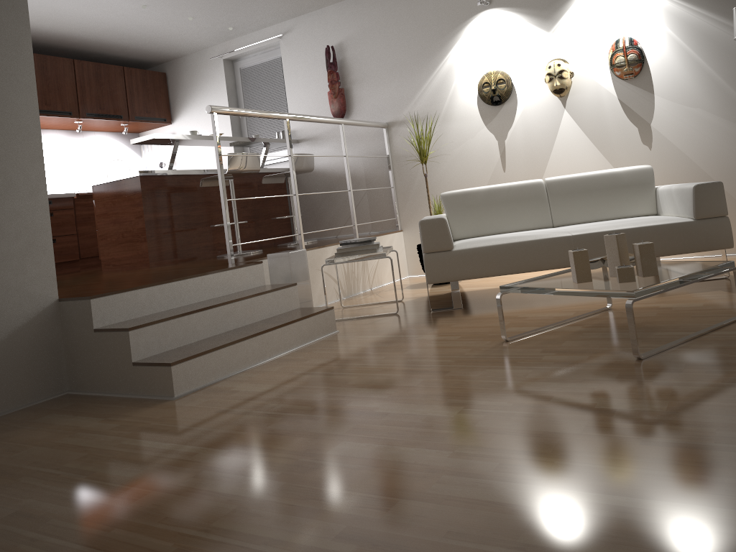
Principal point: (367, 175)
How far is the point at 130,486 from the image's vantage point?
1756 millimetres

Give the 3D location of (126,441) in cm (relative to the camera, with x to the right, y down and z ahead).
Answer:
(-83, 91, 216)

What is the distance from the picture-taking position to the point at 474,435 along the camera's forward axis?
5.89 feet

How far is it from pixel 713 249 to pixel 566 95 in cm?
195

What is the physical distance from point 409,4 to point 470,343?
12.7 feet

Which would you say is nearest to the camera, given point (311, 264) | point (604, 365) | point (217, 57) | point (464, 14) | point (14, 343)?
point (604, 365)

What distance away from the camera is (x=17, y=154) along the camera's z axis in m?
2.98

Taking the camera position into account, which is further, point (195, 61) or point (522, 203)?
point (195, 61)

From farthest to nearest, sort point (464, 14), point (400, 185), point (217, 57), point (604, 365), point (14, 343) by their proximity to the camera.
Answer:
1. point (217, 57)
2. point (400, 185)
3. point (464, 14)
4. point (14, 343)
5. point (604, 365)

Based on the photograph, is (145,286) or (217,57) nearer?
(145,286)

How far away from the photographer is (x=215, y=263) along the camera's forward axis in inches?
173

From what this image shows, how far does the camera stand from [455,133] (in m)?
5.73

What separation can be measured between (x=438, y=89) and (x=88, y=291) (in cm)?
358

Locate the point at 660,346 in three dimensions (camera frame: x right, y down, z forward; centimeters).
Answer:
(114, 67, 246)

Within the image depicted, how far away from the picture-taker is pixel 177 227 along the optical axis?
5351mm

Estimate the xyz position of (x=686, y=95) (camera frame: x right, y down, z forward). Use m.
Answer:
(2.40, -0.60, 4.74)

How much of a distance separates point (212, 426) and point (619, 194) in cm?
315

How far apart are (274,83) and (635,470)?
19.8 ft

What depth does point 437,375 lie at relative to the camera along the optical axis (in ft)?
8.08

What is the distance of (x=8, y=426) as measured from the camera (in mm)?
2555

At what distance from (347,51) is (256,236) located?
80.8 inches

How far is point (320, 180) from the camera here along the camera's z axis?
652cm

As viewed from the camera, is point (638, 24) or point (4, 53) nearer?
point (4, 53)
